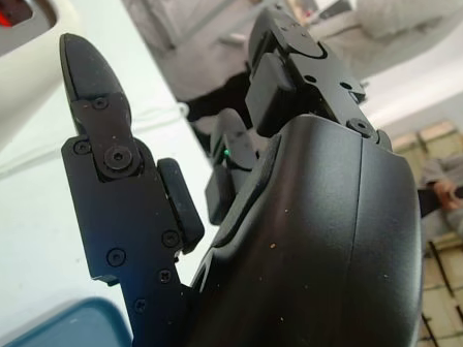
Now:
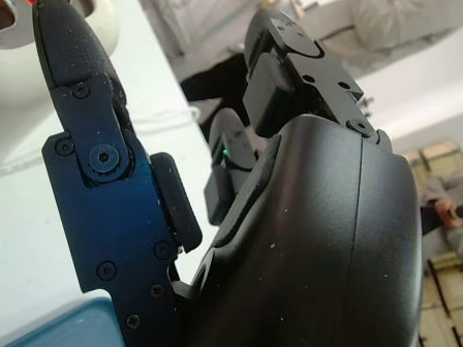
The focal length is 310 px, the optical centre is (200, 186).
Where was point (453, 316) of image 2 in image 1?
[456, 295]
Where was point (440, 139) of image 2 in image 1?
[438, 121]
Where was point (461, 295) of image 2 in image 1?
out of view
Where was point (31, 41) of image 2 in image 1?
out of view
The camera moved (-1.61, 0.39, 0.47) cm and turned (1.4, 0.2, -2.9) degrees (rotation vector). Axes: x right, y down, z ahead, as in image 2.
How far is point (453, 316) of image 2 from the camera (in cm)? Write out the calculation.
Match in image 1: (456, 295)
Lens distortion: small
With the camera's turn undone = (456, 295) rotated by (-1.4, -0.2, 2.9) degrees = (451, 316)
Parallax in x = 451 - 453 = -2 px, too small to triangulate
Depth ≈ 272.2 cm
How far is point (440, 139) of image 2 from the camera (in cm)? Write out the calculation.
Match in image 1: (438, 121)
Lens distortion: small
With the camera's turn undone = (438, 121) rotated by (-1.4, -0.2, 2.9) degrees = (438, 141)
Parallax in x = 438 - 440 = -2 px, too small to triangulate
Depth ≈ 294.9 cm
